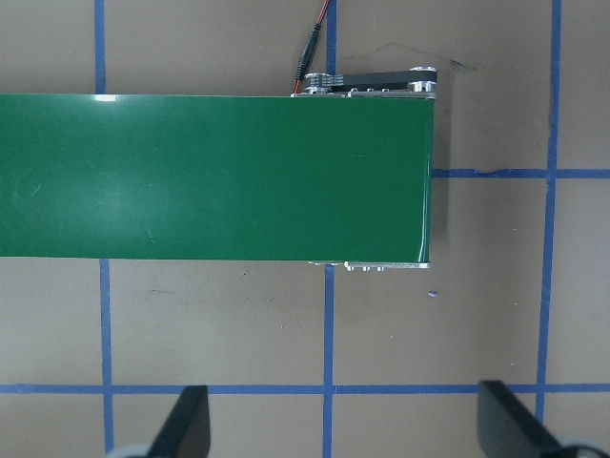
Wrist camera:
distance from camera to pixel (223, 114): 40 cm.
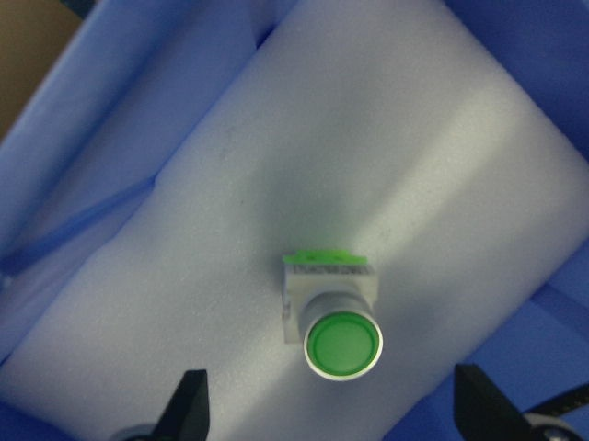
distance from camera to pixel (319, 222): 22 cm.
